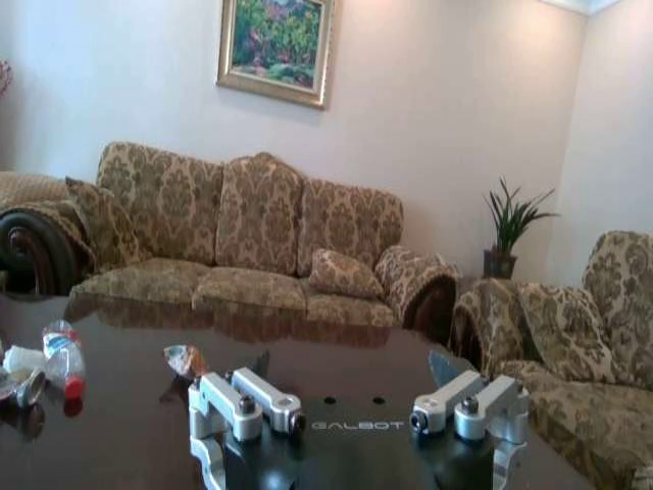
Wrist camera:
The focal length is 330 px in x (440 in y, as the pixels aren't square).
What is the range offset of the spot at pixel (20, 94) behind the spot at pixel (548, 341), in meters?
Subtracting the depth of the spot at pixel (548, 341) from that of the spot at pixel (20, 94) gives 0.74 metres.
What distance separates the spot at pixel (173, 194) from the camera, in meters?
The spot at pixel (173, 194) sits 1.96 metres from the camera.
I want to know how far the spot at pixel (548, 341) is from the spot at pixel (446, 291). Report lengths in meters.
Straight-line distance, the spot at pixel (548, 341) to the spot at pixel (446, 291): 0.46 metres.
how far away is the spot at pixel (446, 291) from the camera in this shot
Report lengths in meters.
The distance from the camera to the spot at pixel (446, 291) is 1.64 metres.
